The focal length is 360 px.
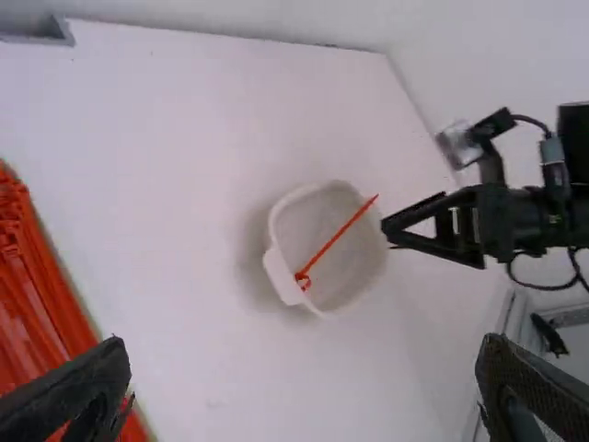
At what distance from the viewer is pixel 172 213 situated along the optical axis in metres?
0.339

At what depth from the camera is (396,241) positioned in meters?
0.304

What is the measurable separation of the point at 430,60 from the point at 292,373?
2.672ft

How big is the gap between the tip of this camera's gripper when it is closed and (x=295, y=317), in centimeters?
30.4

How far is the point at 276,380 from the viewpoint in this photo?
1.136 ft

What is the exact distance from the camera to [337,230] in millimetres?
494

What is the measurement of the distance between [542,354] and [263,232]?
718mm

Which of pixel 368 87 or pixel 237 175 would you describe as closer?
pixel 237 175

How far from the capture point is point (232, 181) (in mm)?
405

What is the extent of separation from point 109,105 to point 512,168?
0.834 meters

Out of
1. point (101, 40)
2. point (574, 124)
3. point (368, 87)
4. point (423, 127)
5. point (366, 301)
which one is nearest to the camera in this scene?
point (574, 124)

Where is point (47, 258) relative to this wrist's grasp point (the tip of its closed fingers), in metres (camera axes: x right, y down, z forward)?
(-0.178, -0.011, 0.153)

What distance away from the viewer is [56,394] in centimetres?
6.7

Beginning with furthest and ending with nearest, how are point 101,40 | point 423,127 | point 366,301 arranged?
point 423,127, point 366,301, point 101,40

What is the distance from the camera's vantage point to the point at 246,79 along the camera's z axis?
49.6cm

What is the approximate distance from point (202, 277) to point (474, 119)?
30.58 inches

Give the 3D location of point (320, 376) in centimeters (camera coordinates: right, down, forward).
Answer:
(2.0, 16.2, 38.4)

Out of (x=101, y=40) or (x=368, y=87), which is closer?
(x=101, y=40)

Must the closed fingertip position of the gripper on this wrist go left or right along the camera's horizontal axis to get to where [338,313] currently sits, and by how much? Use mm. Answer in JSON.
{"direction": "right", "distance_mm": 38}

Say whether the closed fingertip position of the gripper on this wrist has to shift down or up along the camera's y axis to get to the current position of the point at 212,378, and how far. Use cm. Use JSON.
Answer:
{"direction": "down", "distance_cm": 9.7}

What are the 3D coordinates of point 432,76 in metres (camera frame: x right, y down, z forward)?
(0.319, -0.363, 0.879)

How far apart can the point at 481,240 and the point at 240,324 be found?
225mm

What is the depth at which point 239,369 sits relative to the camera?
0.325 m

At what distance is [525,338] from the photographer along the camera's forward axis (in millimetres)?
746

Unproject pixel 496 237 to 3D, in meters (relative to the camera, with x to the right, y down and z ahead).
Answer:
(0.155, 0.010, 0.286)

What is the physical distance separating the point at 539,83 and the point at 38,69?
0.870 meters
